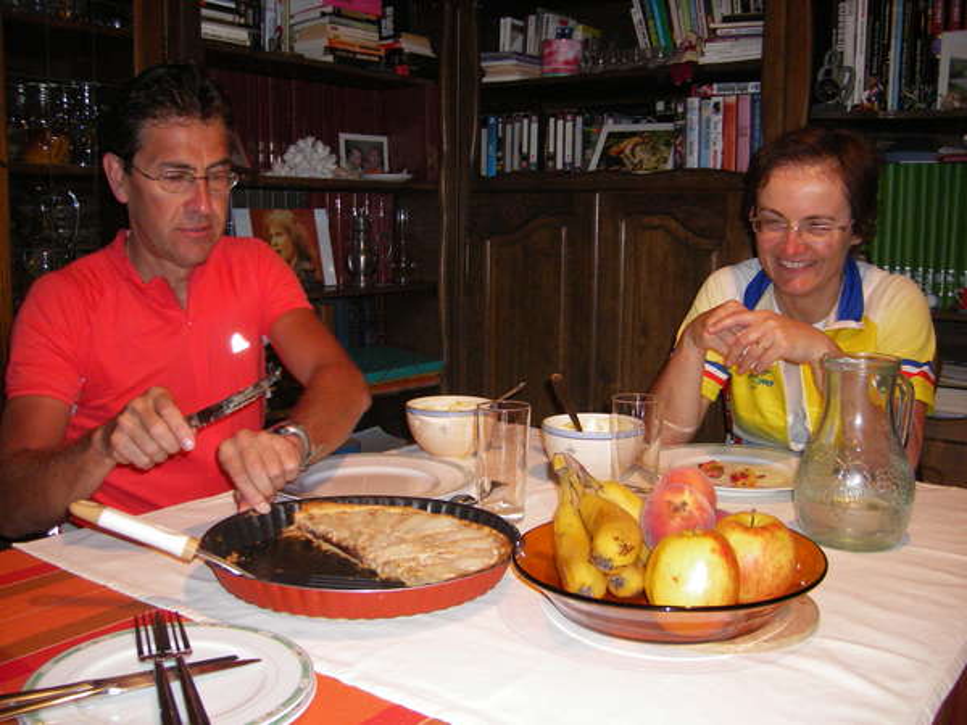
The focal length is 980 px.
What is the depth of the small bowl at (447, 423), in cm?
139.9
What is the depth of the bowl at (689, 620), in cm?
81.8
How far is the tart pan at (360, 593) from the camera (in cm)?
92.7
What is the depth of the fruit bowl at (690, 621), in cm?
81.8
